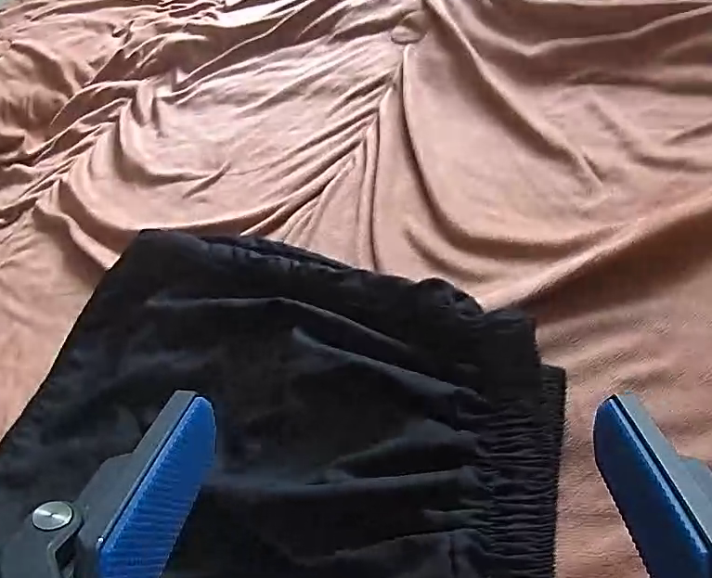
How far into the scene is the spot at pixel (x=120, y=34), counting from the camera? 87.1 centimeters
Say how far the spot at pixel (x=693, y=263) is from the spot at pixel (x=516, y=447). 17.2 centimeters
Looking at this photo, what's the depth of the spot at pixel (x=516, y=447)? 26.9 centimeters
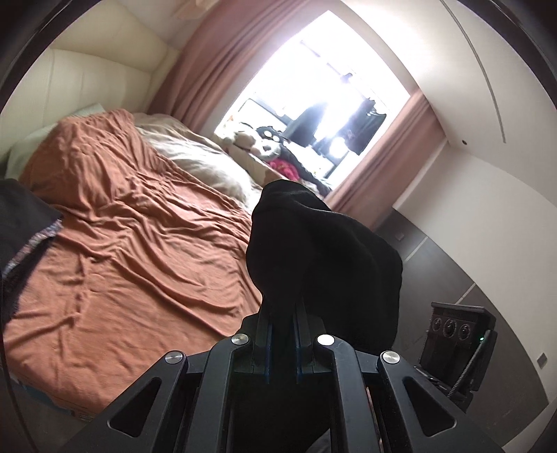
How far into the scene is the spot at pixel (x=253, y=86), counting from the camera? 157.9 centimeters
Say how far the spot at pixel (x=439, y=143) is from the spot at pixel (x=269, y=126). 208.9 centimeters
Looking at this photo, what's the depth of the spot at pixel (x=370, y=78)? 169.2 centimeters
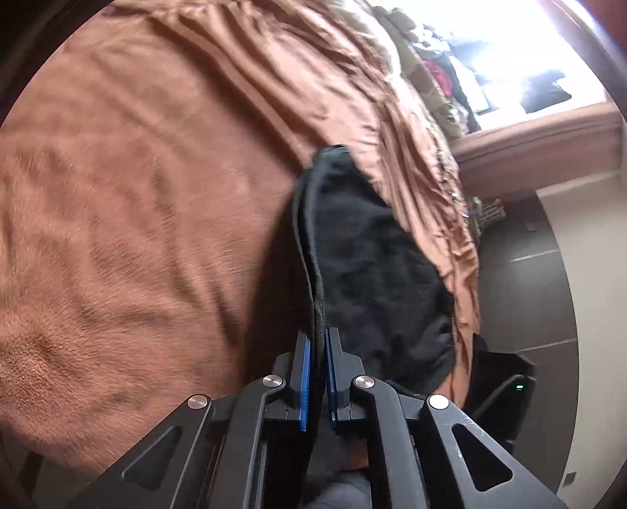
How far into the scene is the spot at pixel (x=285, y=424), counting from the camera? 6.3 centimeters
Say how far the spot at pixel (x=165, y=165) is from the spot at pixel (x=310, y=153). 14.9 centimeters
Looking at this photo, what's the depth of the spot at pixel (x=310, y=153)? 22.7 centimeters
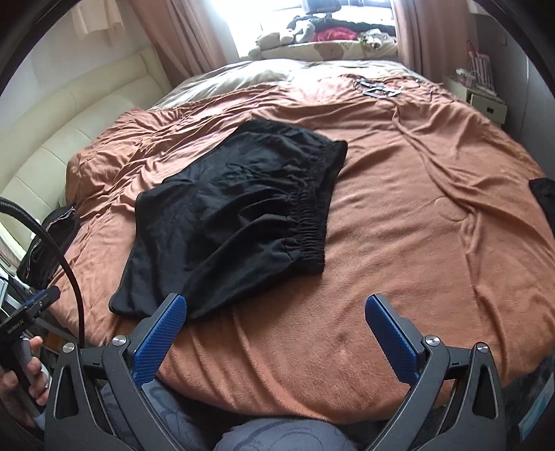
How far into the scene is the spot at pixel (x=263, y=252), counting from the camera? 26.6 centimeters
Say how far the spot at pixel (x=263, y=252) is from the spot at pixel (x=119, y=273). 31.8 centimeters
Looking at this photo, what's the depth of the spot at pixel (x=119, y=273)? 35.9 centimeters
